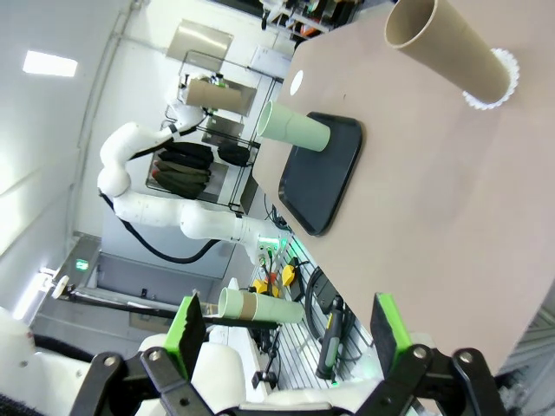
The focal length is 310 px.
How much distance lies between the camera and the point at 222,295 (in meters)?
0.908

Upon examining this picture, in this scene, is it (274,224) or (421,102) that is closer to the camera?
(421,102)

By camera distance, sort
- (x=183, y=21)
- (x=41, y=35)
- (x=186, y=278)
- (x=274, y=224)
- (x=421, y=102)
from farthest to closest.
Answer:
(x=186, y=278), (x=183, y=21), (x=41, y=35), (x=274, y=224), (x=421, y=102)

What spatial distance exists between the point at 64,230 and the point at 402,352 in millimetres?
4858

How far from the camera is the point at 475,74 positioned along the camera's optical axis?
280 millimetres

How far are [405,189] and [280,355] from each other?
76.0 centimetres

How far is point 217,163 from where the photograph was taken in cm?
458.3

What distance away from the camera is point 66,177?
3510 millimetres

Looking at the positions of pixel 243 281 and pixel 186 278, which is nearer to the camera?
pixel 243 281

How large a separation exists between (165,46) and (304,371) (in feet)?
14.376

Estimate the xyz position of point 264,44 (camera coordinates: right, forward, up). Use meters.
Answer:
(-0.195, 4.078, 2.511)

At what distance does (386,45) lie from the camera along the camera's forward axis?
1.878 feet

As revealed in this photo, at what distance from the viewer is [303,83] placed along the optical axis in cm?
98.4

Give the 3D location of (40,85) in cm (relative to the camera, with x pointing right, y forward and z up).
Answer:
(-238.5, 228.3, 132.6)

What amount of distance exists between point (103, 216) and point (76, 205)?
478 mm

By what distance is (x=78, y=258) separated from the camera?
406.9 cm

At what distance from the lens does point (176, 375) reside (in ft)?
0.286

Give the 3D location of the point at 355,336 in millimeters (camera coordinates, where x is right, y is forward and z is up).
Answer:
(182, 693, -283)

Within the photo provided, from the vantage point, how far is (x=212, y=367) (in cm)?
43.3

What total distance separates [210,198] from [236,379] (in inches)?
175.18

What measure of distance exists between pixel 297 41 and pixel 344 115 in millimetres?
3702

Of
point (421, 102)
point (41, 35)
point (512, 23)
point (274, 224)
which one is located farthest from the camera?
point (41, 35)

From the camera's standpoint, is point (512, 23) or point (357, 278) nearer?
point (512, 23)
